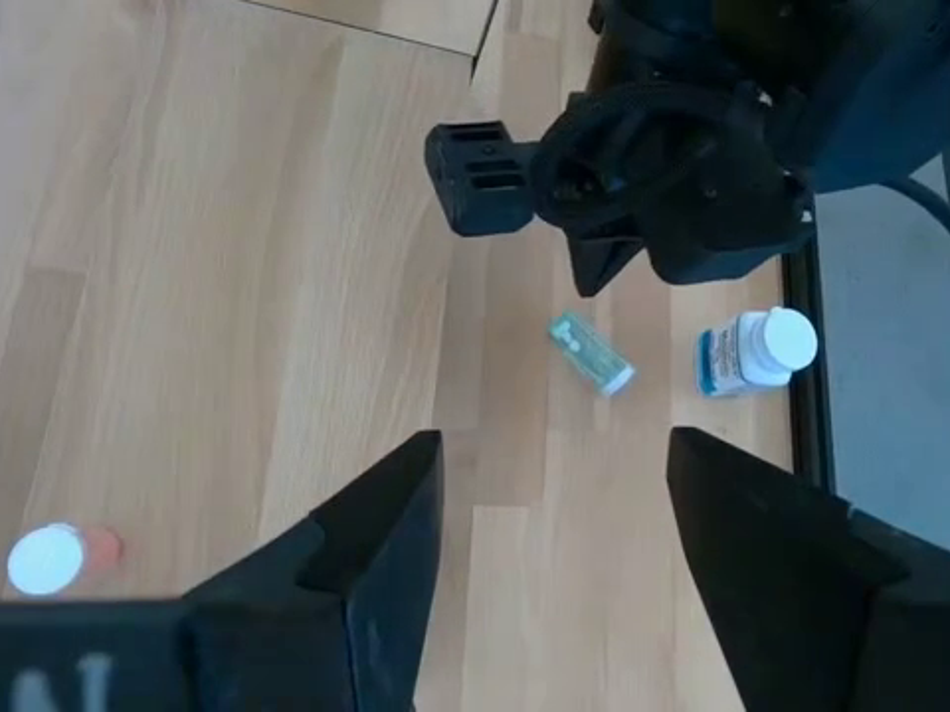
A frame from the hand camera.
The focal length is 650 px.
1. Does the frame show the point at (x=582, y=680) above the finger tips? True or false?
False.
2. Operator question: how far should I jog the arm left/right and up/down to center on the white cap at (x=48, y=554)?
20 cm left / 12 cm down.
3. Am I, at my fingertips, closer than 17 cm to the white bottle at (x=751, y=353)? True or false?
False.
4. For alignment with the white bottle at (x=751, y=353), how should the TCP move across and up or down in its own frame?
15 cm right / 9 cm down.
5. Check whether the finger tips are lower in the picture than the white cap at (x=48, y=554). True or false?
False.
